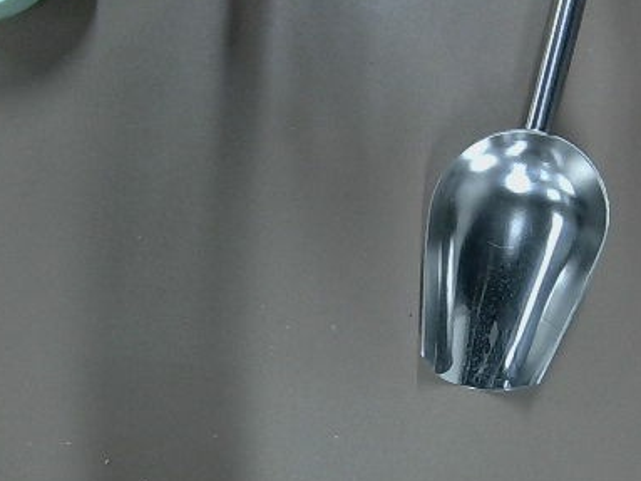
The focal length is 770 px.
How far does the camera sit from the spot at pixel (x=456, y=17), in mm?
474mm.

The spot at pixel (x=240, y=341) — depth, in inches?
The depth is 17.9in.

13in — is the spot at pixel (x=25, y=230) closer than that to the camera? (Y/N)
N.

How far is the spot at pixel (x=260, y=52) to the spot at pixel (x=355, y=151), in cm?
Straight line: 8.2cm.

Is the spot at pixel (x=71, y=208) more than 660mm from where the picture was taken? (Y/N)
N.

